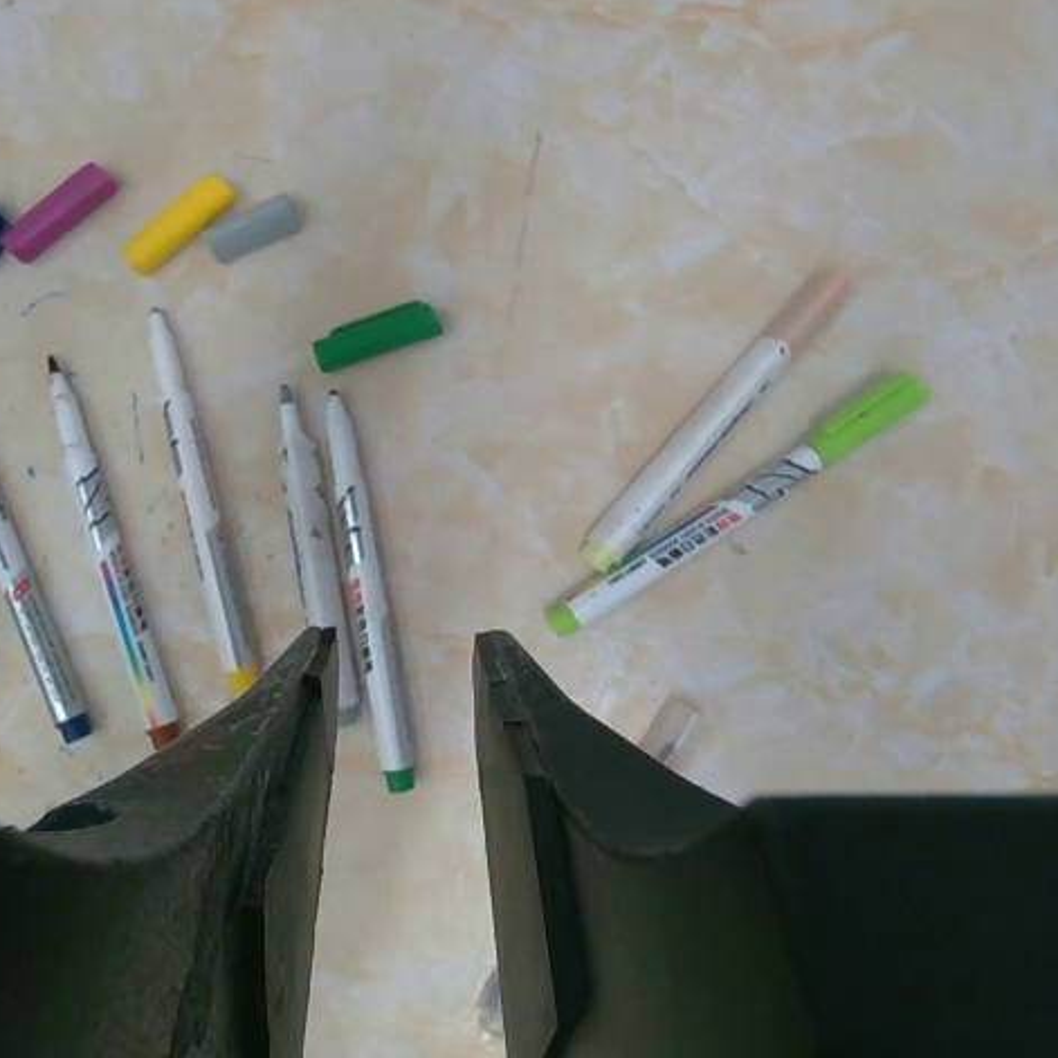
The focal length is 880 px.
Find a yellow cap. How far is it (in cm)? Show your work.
Pixel: (210, 198)
Endpoints: (131, 264), (227, 183)
Size in the image = sqrt((227 - 131)^2 + (264 - 183)^2) = 126 px
Actual size: about 4.2 cm
Distance from the camera = focal length * actual size / size in the image = 880 * 4.2 / 126 = 29.3 cm
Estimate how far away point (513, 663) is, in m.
0.126
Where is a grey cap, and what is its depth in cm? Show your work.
Pixel: (275, 221)
Endpoints: (210, 247), (298, 209)
Size in the image = sqrt((298 - 210)^2 + (247 - 209)^2) = 96 px
Actual size: about 3.2 cm
Distance from the camera = focal length * actual size / size in the image = 880 * 3.2 / 96 = 29.3 cm
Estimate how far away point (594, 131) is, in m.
0.297
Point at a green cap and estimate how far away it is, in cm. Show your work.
Pixel: (897, 396)
Endpoints: (815, 450), (920, 381)
Size in the image = sqrt((920 - 815)^2 + (450 - 381)^2) = 126 px
Actual size: about 4.0 cm
Distance from the camera = focal length * actual size / size in the image = 880 * 4.0 / 126 = 27.9 cm
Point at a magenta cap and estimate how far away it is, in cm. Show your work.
Pixel: (88, 187)
Endpoints: (11, 252), (106, 172)
Size in the image = sqrt((106 - 11)^2 + (252 - 172)^2) = 124 px
Actual size: about 4.1 cm
Distance from the camera = focal length * actual size / size in the image = 880 * 4.1 / 124 = 29.1 cm
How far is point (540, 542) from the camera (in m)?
0.289
